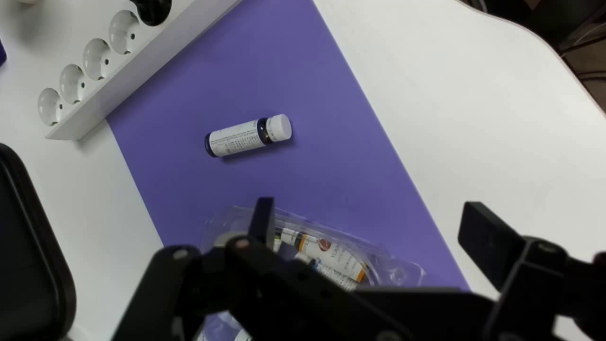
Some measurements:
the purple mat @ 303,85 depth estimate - 0.30 meters
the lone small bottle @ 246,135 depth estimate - 0.30 meters
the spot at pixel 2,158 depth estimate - 0.45 meters
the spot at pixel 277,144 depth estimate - 0.31 meters
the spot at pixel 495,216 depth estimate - 0.14 meters
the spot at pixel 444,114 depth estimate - 0.26 meters
